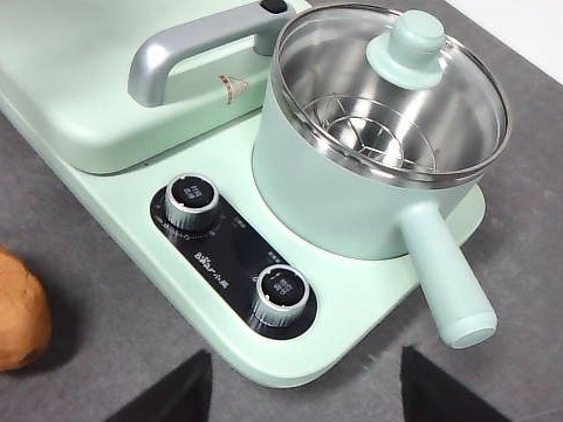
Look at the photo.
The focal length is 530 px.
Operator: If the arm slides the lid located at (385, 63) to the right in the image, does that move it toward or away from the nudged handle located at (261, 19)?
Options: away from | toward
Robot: away from
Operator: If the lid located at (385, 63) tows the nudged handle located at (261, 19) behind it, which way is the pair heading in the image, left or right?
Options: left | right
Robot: right
